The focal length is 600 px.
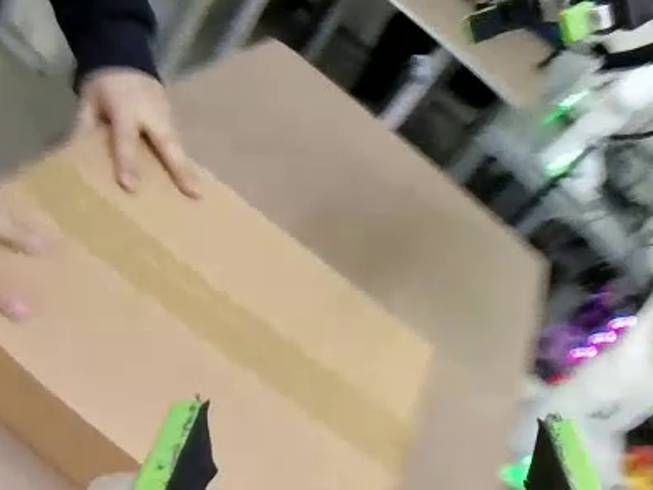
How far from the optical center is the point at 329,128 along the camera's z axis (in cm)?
88.2

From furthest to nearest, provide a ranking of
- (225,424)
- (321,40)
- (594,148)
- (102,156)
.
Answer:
(321,40)
(594,148)
(102,156)
(225,424)

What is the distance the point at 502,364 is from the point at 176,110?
20.50 inches

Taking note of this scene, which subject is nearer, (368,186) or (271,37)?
(368,186)

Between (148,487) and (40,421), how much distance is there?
29.8 centimetres

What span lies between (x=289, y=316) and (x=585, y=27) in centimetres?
30.1

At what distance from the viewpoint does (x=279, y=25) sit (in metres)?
2.872

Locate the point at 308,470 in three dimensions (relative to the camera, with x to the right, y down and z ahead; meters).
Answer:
(-0.012, 0.148, 0.376)

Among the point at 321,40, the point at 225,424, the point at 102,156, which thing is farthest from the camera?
the point at 321,40

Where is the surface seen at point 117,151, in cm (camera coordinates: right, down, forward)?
(-16.9, -7.6, 46.4)

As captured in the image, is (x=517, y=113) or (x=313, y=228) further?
(x=517, y=113)

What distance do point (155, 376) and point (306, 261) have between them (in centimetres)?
18.3

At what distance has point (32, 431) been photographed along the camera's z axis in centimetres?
36.9

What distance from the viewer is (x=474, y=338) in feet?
2.420

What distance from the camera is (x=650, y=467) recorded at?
83.3 centimetres

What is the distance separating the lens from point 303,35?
9.331 feet

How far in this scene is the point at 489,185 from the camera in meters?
2.227

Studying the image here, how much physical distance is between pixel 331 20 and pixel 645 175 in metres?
1.569

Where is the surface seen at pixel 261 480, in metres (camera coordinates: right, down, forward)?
(-0.041, 0.147, 0.356)

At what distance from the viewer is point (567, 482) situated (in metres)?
0.106

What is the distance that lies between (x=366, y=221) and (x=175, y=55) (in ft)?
2.556

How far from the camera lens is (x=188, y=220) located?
47.2 cm
